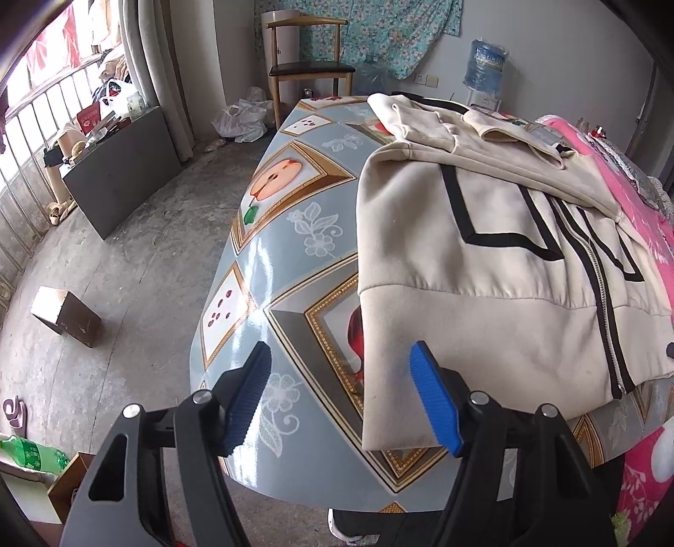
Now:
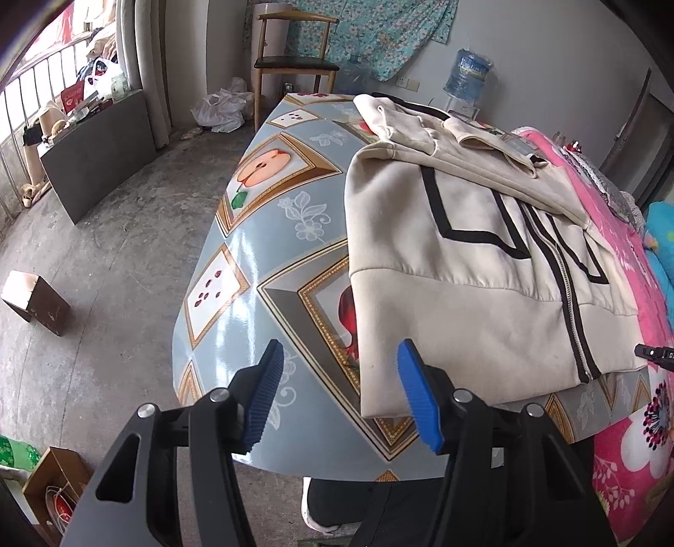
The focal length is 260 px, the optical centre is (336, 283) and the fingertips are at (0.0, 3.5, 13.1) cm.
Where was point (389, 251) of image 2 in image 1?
[402, 264]
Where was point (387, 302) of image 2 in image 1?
[398, 323]
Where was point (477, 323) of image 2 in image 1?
[501, 341]
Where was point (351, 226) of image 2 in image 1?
[362, 238]
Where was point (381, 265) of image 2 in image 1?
[392, 281]
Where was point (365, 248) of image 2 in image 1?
[374, 262]
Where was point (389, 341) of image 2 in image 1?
[398, 368]
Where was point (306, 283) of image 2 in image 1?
[313, 303]
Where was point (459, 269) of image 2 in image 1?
[482, 279]
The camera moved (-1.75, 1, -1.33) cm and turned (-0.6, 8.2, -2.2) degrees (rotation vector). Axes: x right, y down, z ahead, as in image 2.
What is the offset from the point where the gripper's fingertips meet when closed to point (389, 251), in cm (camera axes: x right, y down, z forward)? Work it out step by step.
Same point in image 1: (402, 264)
Lens distortion: small
Without the rotation = (402, 264) rotated by (0.6, -8.2, 2.2) degrees = (364, 264)
Shift in x = 364 - 389 = -25 px
Pixels from centre = 364 - 336 = 28 px
Depth = (focal length * move right - pixels from centre * move ahead) / shift = (260 * (-1.75) - 28 * (-1.33)) / (-25) = (-455 - (-37.24)) / (-25) = -417.76 / (-25) = 16.7 cm
Right of the camera = (x - centre x) * depth / focal length = (389 - 336) * 16.7 / 260 = 3.4 cm
Down from the camera = (y - centre y) * depth / focal length = (251 - 283) * 16.7 / 260 = -2.1 cm
From the fingertips = (right, down, depth) - fingertips = (3.4, -2.1, 16.7) - (0.0, 3.5, 13.1) = (3.4, -5.6, 3.6) cm
Would closing now pinch that exact spot? no
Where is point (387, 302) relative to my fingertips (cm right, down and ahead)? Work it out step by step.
Same point in image 1: (398, 323)
Lens distortion: small
Without the rotation = (398, 323) rotated by (0.6, -8.2, 2.2) degrees = (358, 321)
Shift in x = 358 - 387 = -29 px
Pixels from centre = 358 - 336 = 22 px
Depth = (focal length * move right - pixels from centre * move ahead) / shift = (260 * (-1.75) - 22 * (-1.33)) / (-29) = (-455 - (-29.26)) / (-29) = -425.74 / (-29) = 14.7 cm
Right of the camera = (x - centre x) * depth / focal length = (387 - 336) * 14.7 / 260 = 2.9 cm
Down from the camera = (y - centre y) * depth / focal length = (302 - 283) * 14.7 / 260 = 1.1 cm
From the fingertips = (right, down, depth) - fingertips = (2.9, 1.1, 14.7) - (0.0, 3.5, 13.1) = (2.9, -2.4, 1.6) cm
Would closing now pinch that exact spot? no
